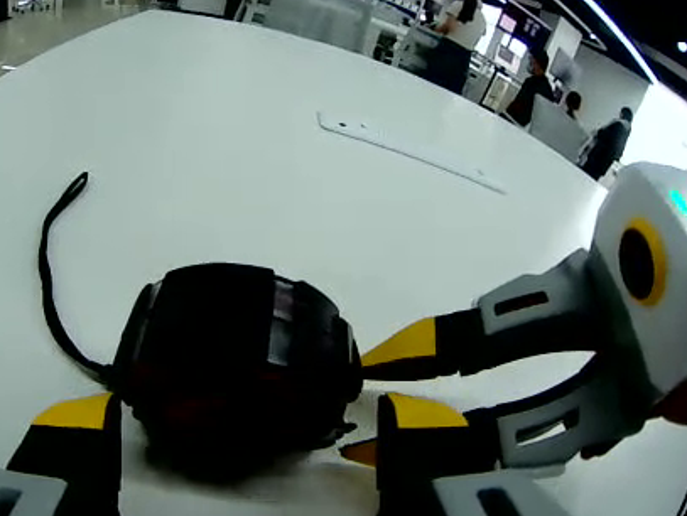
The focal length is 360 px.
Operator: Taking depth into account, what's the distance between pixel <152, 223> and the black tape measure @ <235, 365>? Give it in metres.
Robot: That's roughly 0.164 m.
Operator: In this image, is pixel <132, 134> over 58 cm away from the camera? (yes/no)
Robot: no
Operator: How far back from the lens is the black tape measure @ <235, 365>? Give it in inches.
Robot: 3.3 in from the camera.
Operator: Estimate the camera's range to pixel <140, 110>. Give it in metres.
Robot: Roughly 0.297 m from the viewpoint.
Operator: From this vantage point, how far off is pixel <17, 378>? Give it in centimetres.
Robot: Close to 10.6 cm.
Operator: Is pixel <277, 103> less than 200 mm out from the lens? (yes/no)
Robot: no
